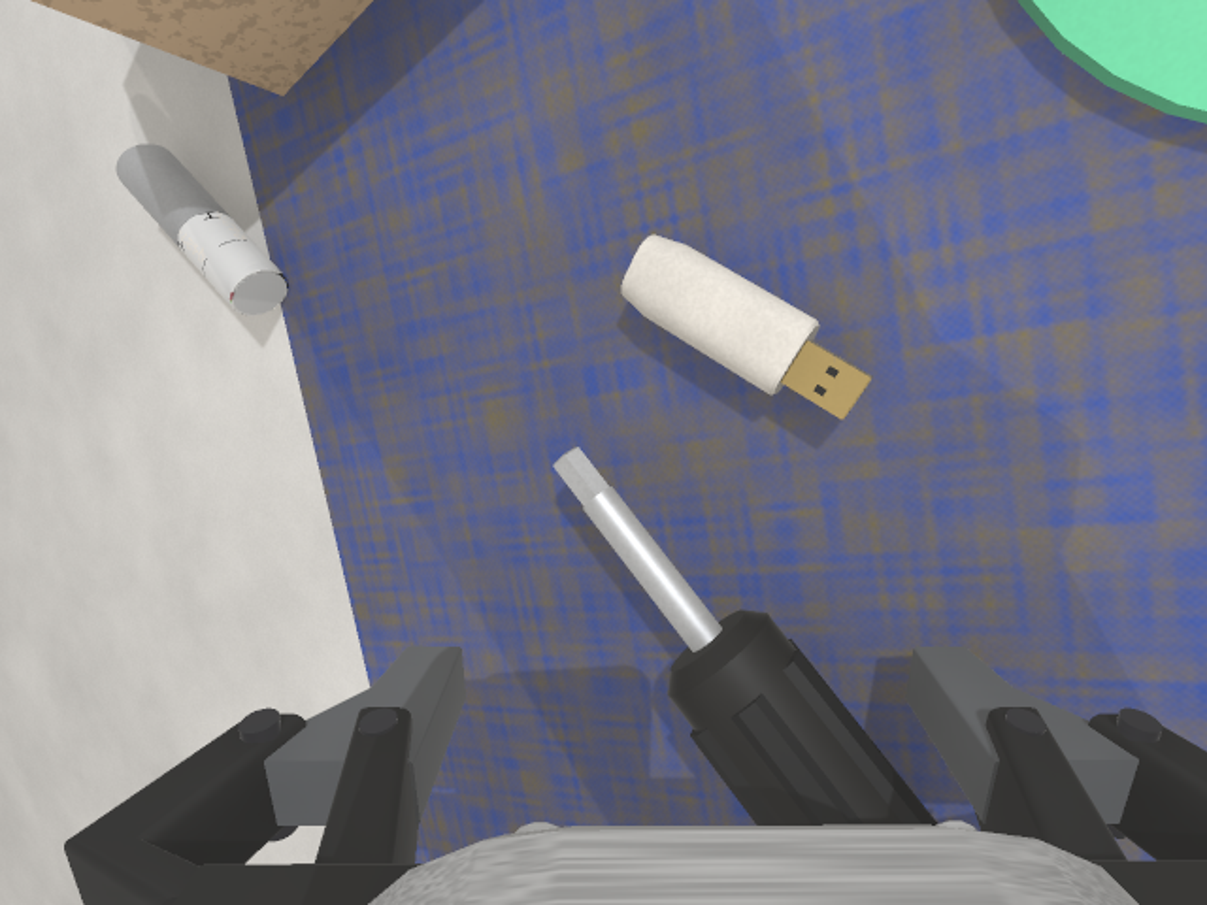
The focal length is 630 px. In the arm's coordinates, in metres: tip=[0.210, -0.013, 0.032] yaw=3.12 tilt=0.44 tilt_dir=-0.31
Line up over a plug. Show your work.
Plug: pixel (738, 325)
Going straight down, the gripper lands at: (694, 663)
Offset right in the picture ≈ 0.003 m
Offset up in the picture ≈ 0.056 m
Picture right, in the arm's axes = (cos(yaw), sin(yaw)) = (cos(3.12), sin(3.12)) = (-1.000, 0.022)
Picture up, in the arm's axes = (-sin(yaw), cos(yaw)) = (-0.022, -1.000)
Move = offset right * picture right + offset up * picture up = 0.003 * (-1.000, 0.022) + 0.056 * (-0.022, -1.000) = (-0.004, -0.056) m
New position = tip + move = (0.210, -0.013) + (-0.004, -0.056) = (0.206, -0.069) m
Distance to move = sqrt((-0.004)^2 + (-0.056)^2) = 0.056 m
Lined up to begin with (within 0.02 m)? 0.056 >= 0.02, so no
